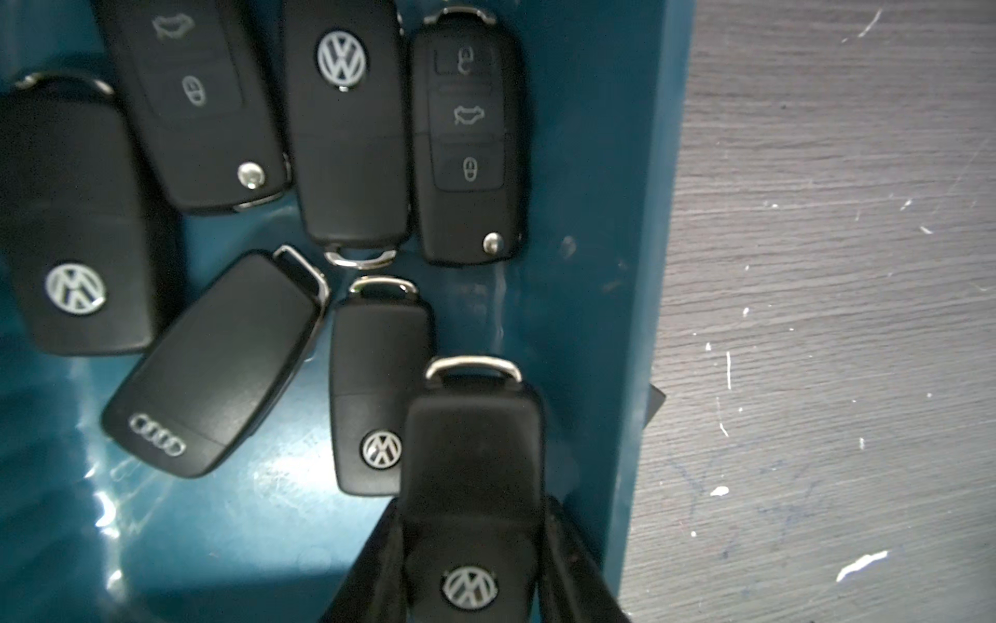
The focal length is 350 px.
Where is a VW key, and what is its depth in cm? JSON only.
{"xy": [344, 85], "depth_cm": 8.6}
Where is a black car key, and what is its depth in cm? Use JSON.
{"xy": [195, 398], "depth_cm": 9.3}
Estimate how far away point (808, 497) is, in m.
0.17
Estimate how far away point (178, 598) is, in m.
0.13
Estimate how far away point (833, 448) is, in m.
0.17
